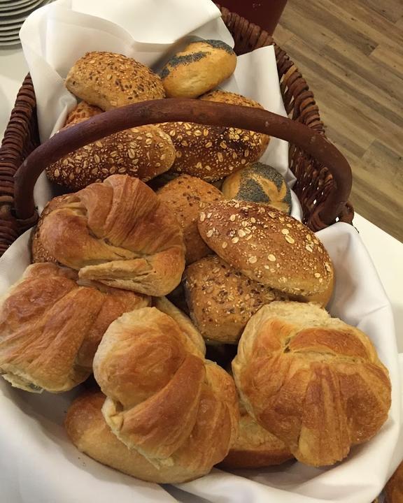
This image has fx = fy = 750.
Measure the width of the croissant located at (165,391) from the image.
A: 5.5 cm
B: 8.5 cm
B
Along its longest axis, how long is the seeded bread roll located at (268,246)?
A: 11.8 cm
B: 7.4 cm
A
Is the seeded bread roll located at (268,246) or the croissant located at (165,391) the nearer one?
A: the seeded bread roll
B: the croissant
B
